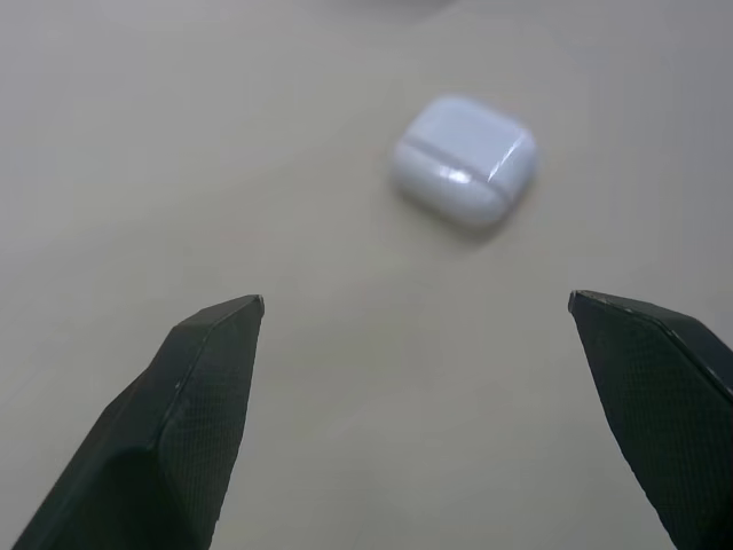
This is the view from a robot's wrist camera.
Camera distance of pixel (x=606, y=379)?
About 85 mm.
which is deeper pixel (x=643, y=482) or pixel (x=396, y=215)
Pixel (x=396, y=215).
does the camera sit more than 120 mm from pixel (x=415, y=139)
Yes.
Pixel (x=231, y=350) from pixel (x=643, y=482), distance?
About 73 mm.
I'm trying to tell which is farther from the camera, pixel (x=259, y=311) or pixel (x=686, y=321).
Pixel (x=259, y=311).
